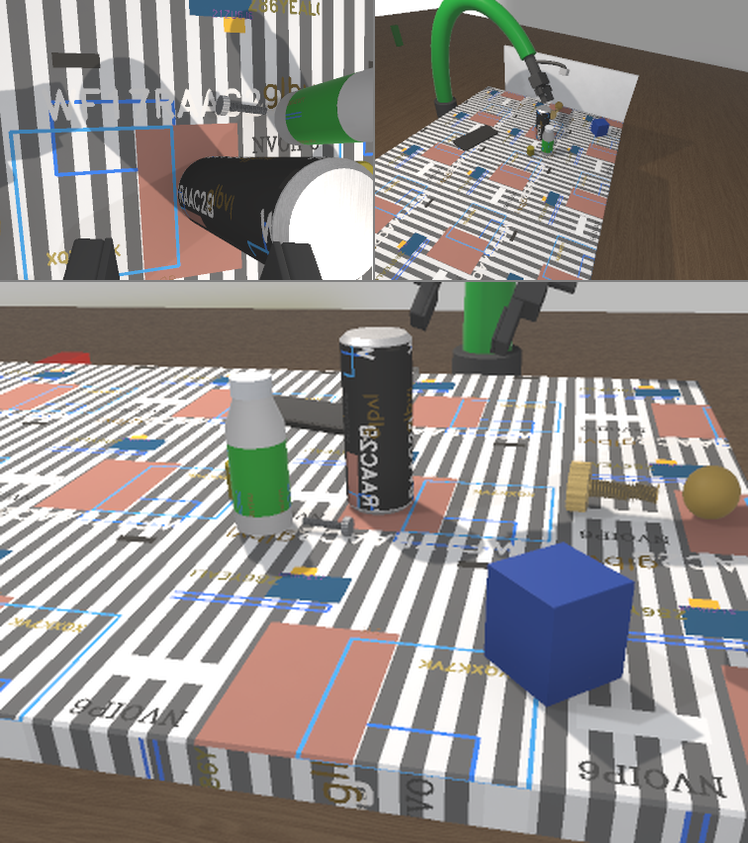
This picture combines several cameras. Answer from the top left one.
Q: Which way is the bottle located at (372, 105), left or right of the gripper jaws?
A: right
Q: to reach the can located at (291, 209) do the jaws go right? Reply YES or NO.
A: YES.
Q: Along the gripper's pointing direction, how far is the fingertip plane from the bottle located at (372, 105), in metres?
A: 0.098
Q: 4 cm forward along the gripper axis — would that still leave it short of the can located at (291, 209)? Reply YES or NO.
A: NO.
